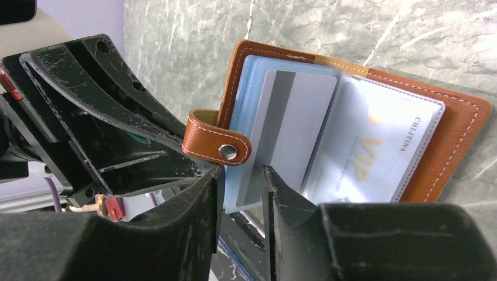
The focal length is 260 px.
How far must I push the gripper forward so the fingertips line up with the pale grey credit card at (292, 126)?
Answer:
2.2 cm.
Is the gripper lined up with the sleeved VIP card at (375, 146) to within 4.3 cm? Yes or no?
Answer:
No.
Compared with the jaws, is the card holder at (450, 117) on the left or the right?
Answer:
Right.
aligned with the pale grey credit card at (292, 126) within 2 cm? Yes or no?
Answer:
No.
